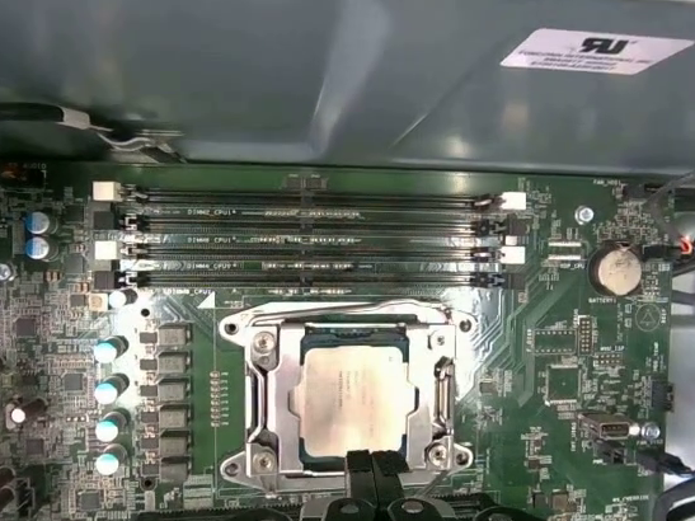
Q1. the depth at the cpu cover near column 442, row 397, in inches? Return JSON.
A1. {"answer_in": 7.9}

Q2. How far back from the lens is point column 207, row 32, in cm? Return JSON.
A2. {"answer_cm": 9.8}

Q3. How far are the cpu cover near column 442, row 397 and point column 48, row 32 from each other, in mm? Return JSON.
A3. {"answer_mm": 172}

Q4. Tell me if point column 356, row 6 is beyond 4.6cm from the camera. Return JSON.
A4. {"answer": true}

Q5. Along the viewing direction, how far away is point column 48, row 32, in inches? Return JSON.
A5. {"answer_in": 3.9}

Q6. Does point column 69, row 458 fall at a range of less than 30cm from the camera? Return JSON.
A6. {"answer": true}

